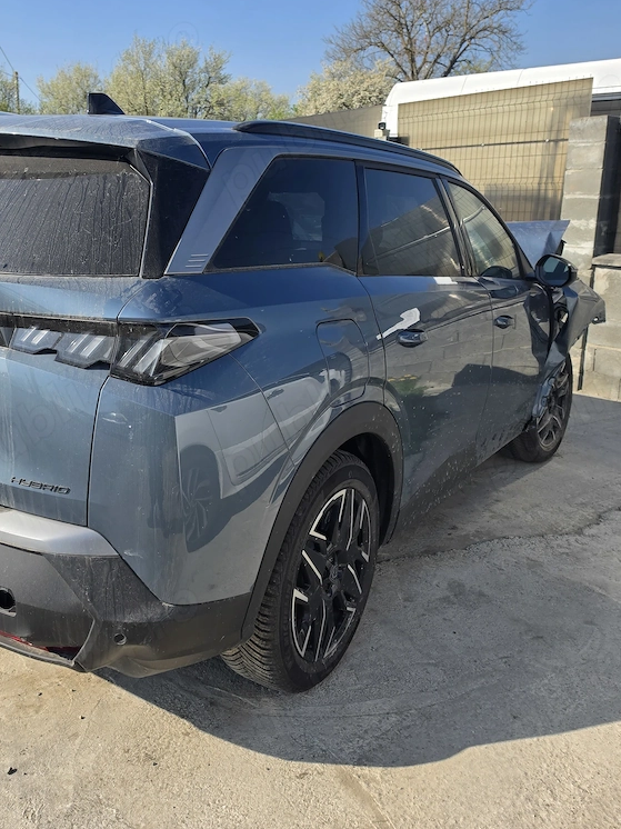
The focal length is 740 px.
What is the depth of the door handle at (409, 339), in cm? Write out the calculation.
Edge pixels: (396, 339), (427, 338)
Physical span ≈ 9.5 cm
Apparent span = √((427 - 396)² + (339 - 338)²) = 31 px
Depth = focal length × physical span / apparent span = 740 × 9.5 / 31 = 226.8 cm
